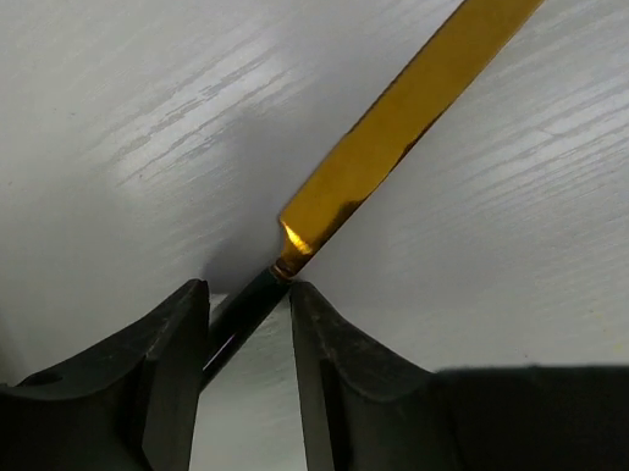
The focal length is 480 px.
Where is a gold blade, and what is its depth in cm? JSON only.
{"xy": [501, 4], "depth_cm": 11.3}
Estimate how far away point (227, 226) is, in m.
0.14
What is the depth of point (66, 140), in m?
0.14
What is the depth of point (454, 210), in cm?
13.3
